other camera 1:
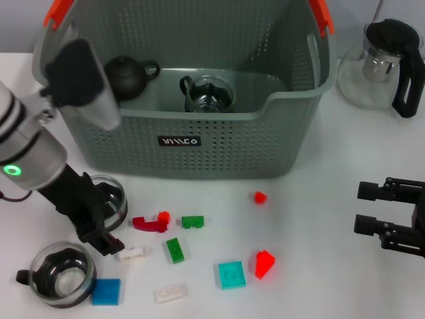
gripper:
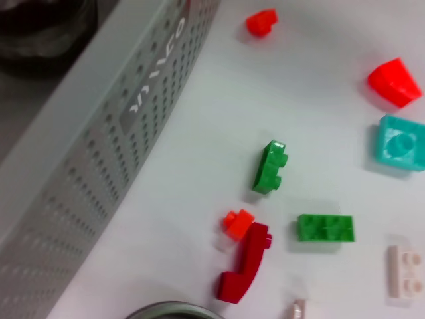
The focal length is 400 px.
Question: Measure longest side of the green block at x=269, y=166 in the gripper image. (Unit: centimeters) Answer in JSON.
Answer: {"result_cm": 3.4}

